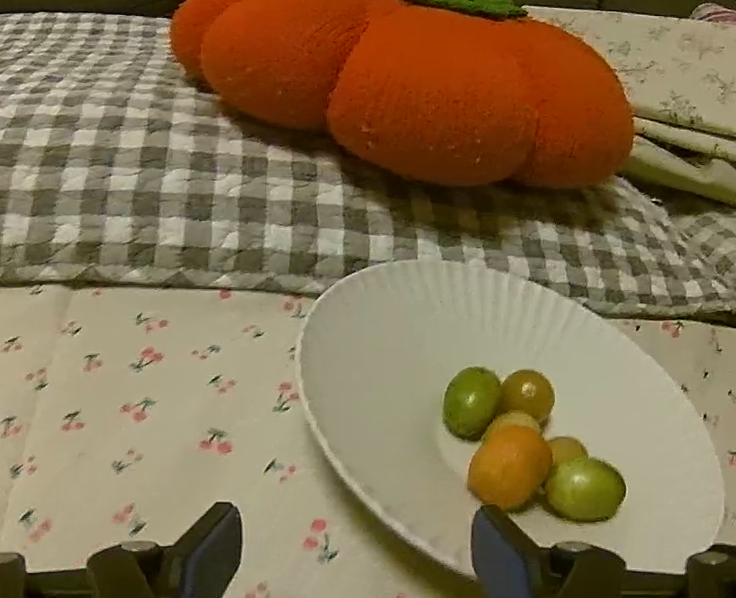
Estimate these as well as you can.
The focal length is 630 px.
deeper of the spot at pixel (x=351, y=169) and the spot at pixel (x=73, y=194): the spot at pixel (x=351, y=169)
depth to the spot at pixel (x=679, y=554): 22.0 centimetres
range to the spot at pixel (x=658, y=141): 59.0 centimetres
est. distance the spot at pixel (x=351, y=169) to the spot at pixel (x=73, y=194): 17.3 centimetres
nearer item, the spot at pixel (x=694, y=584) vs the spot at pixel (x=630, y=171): the spot at pixel (x=694, y=584)
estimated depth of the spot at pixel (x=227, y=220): 35.3 centimetres
